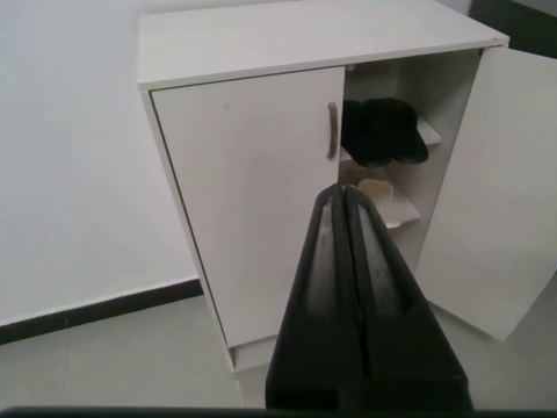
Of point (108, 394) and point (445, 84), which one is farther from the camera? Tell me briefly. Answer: Point (108, 394) is the farther one.
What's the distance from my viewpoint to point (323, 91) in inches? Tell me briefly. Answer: Close to 19.5 inches.
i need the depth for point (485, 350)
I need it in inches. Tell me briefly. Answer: Somewhere near 39.0 inches.
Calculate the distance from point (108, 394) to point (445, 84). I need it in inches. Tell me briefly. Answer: ~40.5 inches
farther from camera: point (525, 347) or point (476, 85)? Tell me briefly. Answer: Point (525, 347) is the more distant one.
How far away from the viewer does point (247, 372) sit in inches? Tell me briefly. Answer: 38.3 inches.
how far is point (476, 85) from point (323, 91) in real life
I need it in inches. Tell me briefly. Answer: Best guess: 10.4 inches.
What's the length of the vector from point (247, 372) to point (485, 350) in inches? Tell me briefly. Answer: Best guess: 25.4 inches.
